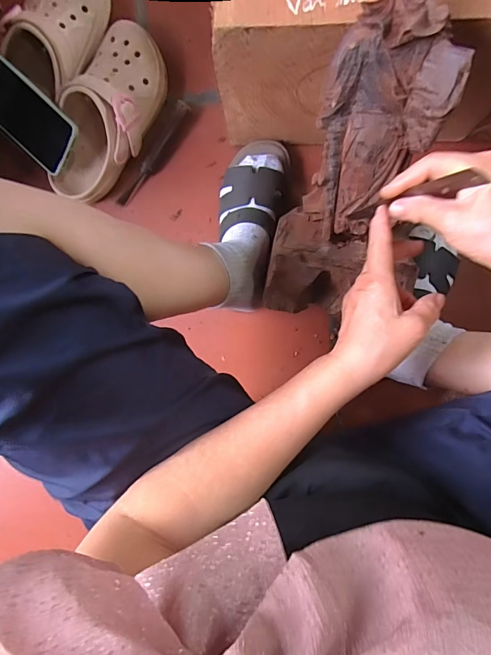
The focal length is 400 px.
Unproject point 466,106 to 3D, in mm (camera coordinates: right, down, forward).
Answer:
(256, -256, 460)

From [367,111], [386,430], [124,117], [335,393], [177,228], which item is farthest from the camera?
[177,228]

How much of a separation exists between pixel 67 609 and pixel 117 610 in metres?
0.016

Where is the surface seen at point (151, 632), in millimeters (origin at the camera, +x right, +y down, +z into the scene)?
(-32, 102, 133)

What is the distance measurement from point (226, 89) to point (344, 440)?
0.404 meters

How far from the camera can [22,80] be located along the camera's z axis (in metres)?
0.523

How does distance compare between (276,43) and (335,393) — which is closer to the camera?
(335,393)

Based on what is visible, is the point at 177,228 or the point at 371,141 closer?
the point at 371,141

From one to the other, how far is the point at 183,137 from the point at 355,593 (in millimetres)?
594

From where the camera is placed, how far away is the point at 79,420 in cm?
26.2

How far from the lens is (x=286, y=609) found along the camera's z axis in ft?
0.469

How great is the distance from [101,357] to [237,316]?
34.6 cm

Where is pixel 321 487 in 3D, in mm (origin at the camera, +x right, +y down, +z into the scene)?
(59, 125, 309)

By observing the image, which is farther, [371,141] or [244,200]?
[244,200]

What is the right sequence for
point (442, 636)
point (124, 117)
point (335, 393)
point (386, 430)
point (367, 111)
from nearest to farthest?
point (442, 636), point (335, 393), point (367, 111), point (386, 430), point (124, 117)

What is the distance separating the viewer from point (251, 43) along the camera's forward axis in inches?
14.49

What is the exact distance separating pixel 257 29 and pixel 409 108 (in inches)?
5.94

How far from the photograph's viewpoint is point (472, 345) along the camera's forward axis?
0.440 metres

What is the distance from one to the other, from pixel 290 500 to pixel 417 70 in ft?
1.181

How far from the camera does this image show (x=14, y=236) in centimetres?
22.7

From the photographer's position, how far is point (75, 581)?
143 mm

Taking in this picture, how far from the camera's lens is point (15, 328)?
0.217 m

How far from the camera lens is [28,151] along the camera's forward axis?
1.832 ft
